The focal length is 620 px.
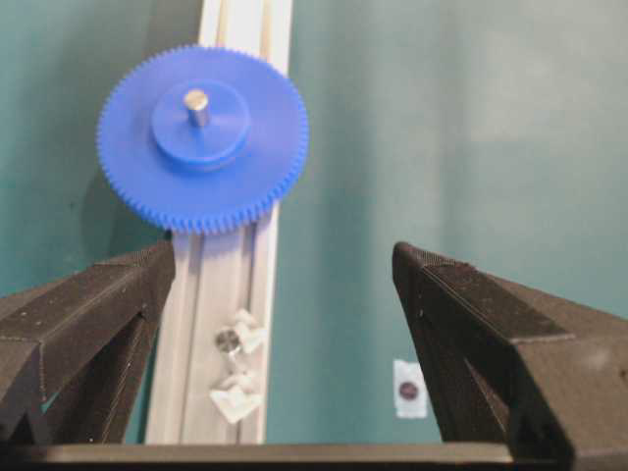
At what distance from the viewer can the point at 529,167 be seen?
0.433 m

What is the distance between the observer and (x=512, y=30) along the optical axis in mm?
494

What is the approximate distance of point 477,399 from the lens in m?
0.128

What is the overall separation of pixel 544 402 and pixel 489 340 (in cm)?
1.8

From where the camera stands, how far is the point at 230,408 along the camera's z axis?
1.073 feet

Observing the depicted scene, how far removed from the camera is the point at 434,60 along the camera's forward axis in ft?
1.565

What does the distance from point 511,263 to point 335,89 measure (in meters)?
0.177

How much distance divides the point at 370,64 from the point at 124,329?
0.377 metres

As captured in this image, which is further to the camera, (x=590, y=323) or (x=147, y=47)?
(x=147, y=47)

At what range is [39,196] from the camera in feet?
1.350

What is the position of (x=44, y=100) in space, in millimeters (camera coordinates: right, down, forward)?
(-186, -94, 448)

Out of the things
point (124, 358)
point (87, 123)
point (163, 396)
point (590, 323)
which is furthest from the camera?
point (87, 123)

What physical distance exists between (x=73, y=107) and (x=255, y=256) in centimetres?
18.5

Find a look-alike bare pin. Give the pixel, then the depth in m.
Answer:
(227, 340), 0.339 m

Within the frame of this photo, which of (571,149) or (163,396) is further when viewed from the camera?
(571,149)

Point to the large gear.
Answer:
(257, 147)

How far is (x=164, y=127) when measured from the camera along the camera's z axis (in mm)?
354

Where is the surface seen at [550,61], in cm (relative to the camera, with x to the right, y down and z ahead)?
(19.2, -13.1, 48.0)

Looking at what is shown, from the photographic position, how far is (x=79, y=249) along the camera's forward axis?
0.396 m
